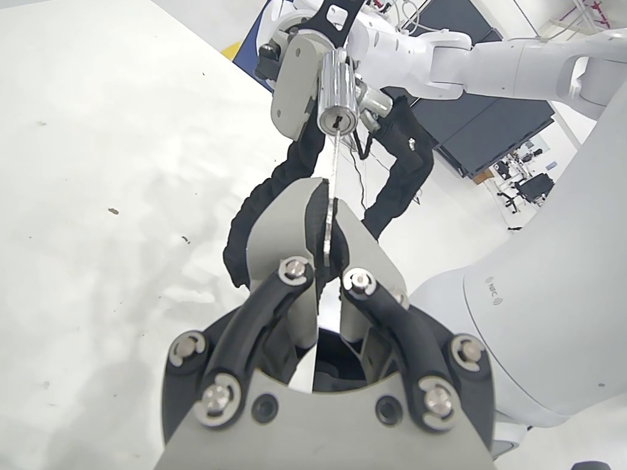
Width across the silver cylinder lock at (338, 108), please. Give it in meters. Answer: It measures about 0.018 m.
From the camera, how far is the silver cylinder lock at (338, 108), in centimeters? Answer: Its depth is about 13.3 cm.
